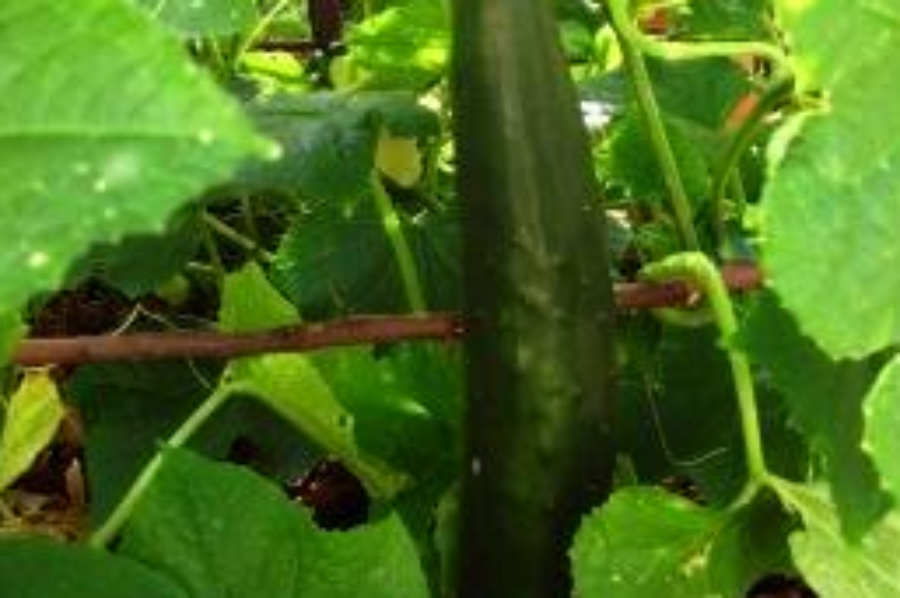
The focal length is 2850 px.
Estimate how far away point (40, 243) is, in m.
0.663
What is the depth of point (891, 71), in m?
0.831
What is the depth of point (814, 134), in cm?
81.4
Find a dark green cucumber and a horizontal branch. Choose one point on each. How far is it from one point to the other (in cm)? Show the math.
Dark green cucumber: pixel (523, 337), depth ~ 95.4 cm
Horizontal branch: pixel (330, 333), depth ~ 98.3 cm
Offset in the image plane ~ 6.5 cm
Depth offset = 98.3 - 95.4 = 2.9 cm
Total distance = sqrt(offset in the image plane**2 + depth offset**2) = sqrt(6.5**2 + 2.9**2) = 7.1 cm
